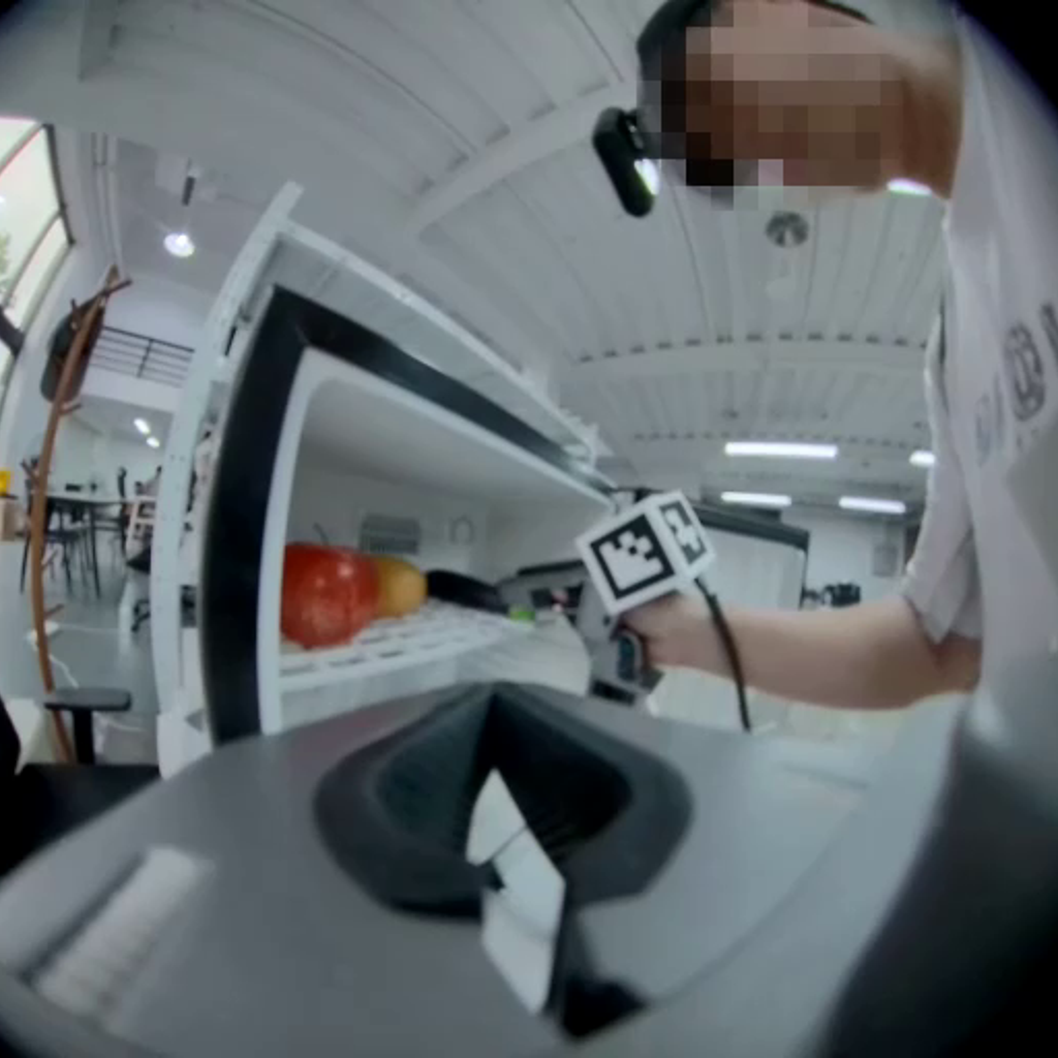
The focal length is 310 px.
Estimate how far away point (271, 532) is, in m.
0.10
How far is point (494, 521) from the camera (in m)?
0.50
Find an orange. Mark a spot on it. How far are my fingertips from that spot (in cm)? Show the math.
Where the fingertips would meet: at (509, 671), depth ≈ 11.0 cm
Orange: at (399, 589), depth ≈ 26.6 cm
Forward = object depth - fingertip depth = 26.6 - 11.0 = 15.6 cm
Right of the fingertips ≈ -8.6 cm
Down from the fingertips ≈ 0.1 cm
Total distance = √(forward² + right² + down²) = √(15.6² + (-8.6)² + 0.1²) = 17.8 cm
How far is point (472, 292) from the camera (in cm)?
162.7
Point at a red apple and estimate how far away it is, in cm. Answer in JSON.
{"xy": [329, 594], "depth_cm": 18.0}
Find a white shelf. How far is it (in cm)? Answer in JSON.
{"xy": [375, 643], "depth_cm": 21.8}
